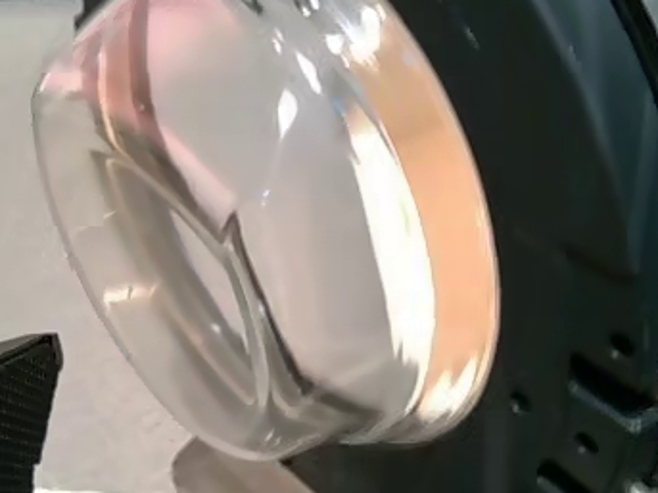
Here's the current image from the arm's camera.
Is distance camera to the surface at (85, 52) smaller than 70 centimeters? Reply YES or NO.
YES

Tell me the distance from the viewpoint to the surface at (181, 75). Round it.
Close to 34 centimeters.

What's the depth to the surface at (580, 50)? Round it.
About 24 centimeters.

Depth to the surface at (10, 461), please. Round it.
Its depth is about 9 centimeters.

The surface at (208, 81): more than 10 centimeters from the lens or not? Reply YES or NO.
YES

